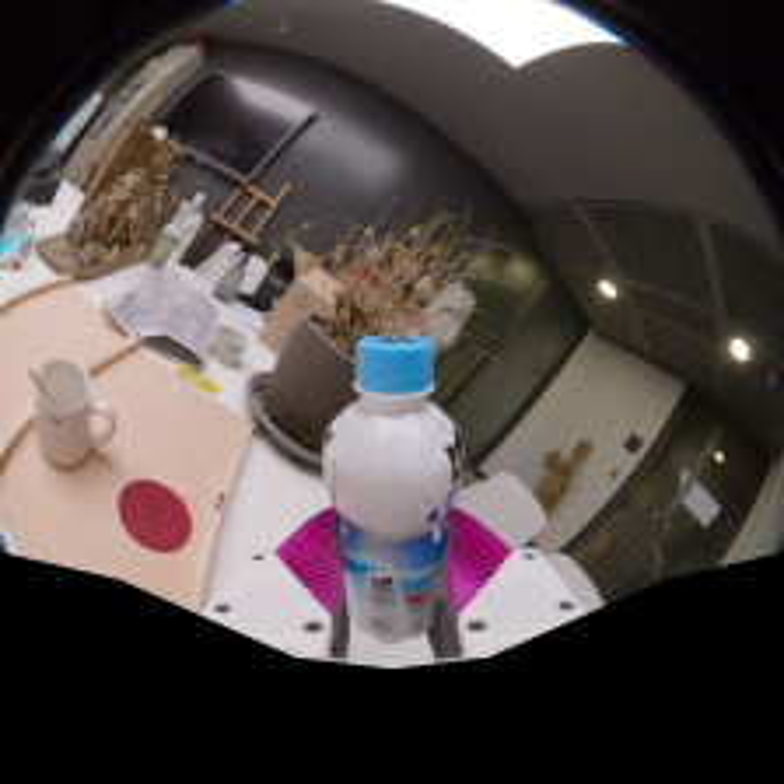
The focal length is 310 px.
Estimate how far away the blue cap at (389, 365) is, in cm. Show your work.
Actual size: about 2.5 cm
Edge pixels: (355, 365), (432, 365)
Apparent size = 432 - 355 = 77 px
Distance from the camera = focal length * actual size / apparent size = 310 * 2.5 / 77 = 10.1 cm
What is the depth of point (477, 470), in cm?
412.0
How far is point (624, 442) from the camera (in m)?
2.662
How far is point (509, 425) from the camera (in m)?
3.953
